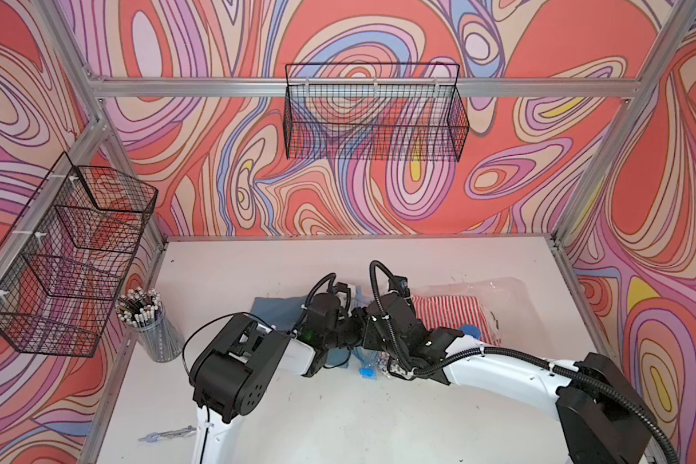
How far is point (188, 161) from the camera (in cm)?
106.9
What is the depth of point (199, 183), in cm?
112.5
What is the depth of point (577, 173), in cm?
110.9
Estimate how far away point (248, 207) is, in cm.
118.8
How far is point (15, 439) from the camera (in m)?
0.722
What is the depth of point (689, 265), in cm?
80.0
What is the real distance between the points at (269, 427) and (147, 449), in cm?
24.8
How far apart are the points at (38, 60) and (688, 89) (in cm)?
123.6
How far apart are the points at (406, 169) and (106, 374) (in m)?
0.900
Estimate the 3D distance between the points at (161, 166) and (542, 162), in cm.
98.3
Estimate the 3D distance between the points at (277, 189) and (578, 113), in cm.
76.4
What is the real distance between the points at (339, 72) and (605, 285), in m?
0.834
